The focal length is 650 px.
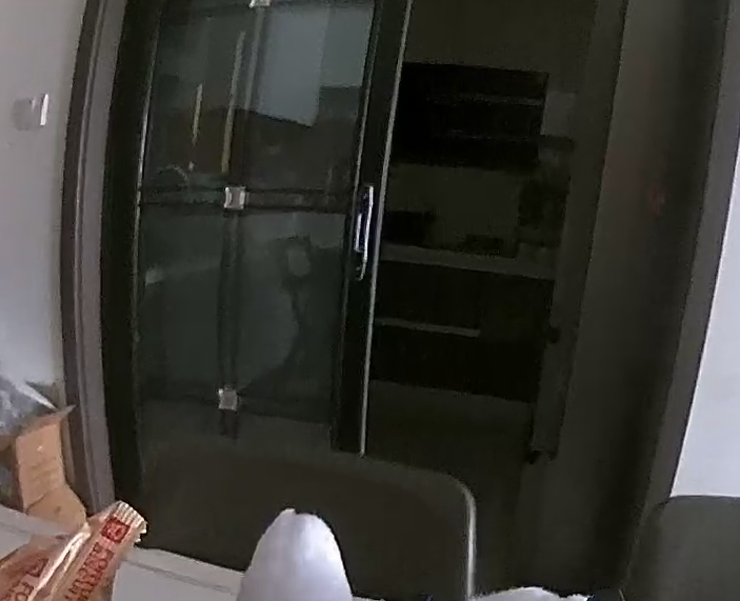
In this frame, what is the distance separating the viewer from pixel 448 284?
10.562 ft

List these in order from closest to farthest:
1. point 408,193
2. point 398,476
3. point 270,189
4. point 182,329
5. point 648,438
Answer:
point 398,476 → point 648,438 → point 270,189 → point 182,329 → point 408,193

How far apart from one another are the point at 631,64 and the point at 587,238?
447 millimetres

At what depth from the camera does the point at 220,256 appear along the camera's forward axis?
160.3 cm

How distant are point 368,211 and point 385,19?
453 mm

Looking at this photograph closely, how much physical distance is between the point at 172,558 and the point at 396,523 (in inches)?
9.75

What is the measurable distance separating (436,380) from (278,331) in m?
1.819

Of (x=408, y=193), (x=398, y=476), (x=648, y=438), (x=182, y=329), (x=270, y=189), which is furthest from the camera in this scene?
(x=408, y=193)

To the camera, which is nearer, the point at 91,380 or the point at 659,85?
the point at 659,85

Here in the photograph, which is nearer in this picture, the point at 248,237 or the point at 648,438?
the point at 648,438

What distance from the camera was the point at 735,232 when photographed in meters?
1.168

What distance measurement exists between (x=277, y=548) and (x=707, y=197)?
1.269m

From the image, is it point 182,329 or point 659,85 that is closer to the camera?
point 659,85

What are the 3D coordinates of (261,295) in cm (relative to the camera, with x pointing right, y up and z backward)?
(-26.6, 1.9, -158.5)

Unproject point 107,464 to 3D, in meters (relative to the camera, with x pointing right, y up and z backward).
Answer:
(-0.784, -0.432, -1.755)

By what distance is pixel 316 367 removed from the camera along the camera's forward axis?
5.151 feet

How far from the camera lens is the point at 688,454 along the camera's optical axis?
4.094ft

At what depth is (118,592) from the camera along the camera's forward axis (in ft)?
1.844

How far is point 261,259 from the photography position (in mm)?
1571

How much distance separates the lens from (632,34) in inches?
54.63

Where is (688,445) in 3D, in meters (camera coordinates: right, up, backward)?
(0.681, -0.298, -1.246)

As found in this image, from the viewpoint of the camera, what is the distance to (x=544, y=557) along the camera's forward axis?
1608 millimetres

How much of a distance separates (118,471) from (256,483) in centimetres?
133.8
